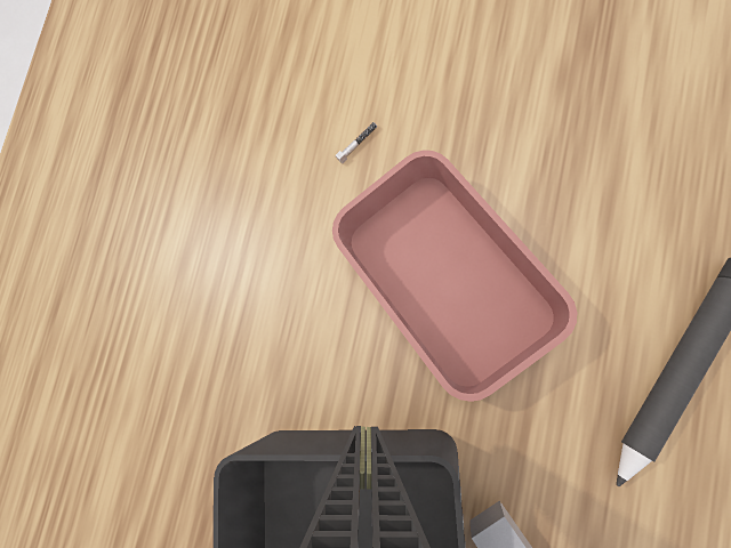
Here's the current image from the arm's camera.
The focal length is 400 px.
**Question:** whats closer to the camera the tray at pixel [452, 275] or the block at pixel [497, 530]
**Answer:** the block

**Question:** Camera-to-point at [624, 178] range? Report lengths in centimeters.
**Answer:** around 25.2 cm

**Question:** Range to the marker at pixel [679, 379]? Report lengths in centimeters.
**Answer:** around 21.6 cm

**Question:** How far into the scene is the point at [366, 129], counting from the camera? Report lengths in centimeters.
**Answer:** around 28.7 cm

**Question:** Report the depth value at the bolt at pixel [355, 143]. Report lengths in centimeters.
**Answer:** around 28.6 cm

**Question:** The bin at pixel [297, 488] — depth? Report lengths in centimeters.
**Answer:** around 26.1 cm

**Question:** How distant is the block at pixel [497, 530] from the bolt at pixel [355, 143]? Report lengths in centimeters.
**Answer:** around 25.3 cm

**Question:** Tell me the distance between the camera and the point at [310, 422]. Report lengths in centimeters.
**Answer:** around 26.9 cm

